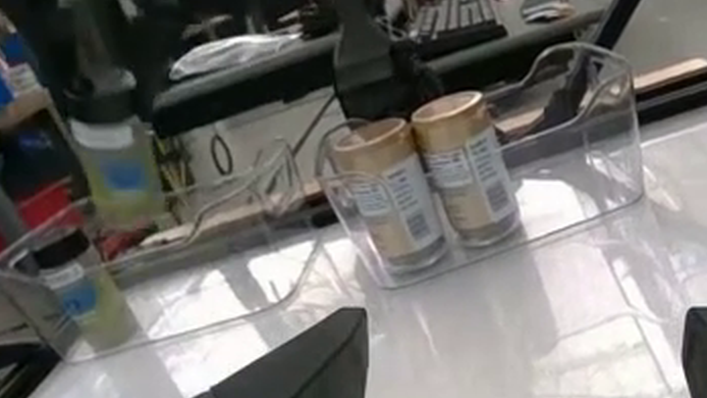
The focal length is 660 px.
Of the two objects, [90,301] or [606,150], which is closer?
[606,150]

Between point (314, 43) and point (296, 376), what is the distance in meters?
1.013

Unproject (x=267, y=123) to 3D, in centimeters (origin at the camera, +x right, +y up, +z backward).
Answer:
(-13.1, 12.0, -109.7)

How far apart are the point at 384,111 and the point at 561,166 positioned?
0.593ft

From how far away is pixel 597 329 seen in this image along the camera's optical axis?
379mm

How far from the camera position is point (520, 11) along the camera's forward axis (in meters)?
1.115

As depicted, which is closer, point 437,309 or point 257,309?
point 437,309

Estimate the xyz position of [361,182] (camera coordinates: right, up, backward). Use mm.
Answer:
(8, 12, -509)

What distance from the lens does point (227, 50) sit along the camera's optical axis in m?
1.204

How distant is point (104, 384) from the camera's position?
577mm

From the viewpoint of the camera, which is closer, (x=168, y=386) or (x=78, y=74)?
(x=78, y=74)

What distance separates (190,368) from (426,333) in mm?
202

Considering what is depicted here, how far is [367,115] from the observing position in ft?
2.057

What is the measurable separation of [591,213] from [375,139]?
0.598 feet

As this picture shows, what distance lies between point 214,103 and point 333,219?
17.81 inches

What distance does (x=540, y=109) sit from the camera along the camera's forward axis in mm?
651

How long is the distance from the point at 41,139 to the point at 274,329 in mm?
3251

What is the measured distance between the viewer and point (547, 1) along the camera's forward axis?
1108 mm

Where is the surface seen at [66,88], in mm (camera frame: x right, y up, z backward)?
(-173, 67, -442)

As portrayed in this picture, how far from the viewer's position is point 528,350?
388mm

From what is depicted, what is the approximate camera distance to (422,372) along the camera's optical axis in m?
0.414

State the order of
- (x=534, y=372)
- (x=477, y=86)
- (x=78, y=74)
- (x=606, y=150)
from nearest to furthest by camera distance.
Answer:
(x=534, y=372) < (x=78, y=74) < (x=606, y=150) < (x=477, y=86)

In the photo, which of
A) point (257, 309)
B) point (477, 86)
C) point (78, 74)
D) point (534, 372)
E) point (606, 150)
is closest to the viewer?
point (534, 372)
